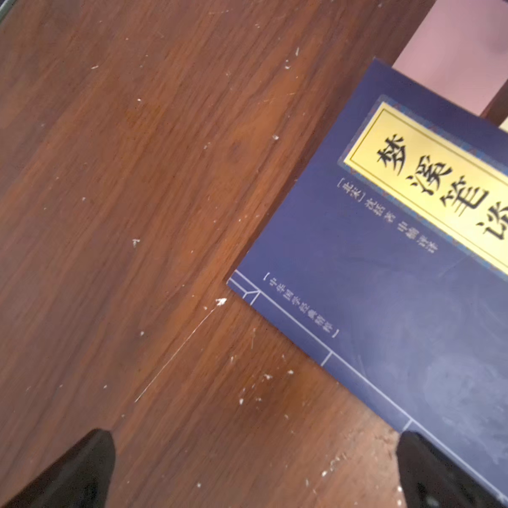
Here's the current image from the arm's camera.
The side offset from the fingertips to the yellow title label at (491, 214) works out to 115 mm right.
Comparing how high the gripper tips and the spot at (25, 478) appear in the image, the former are higher.
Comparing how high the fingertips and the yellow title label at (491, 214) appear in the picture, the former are lower.
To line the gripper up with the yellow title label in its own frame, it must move 47 mm up.
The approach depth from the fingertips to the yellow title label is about 73 mm.
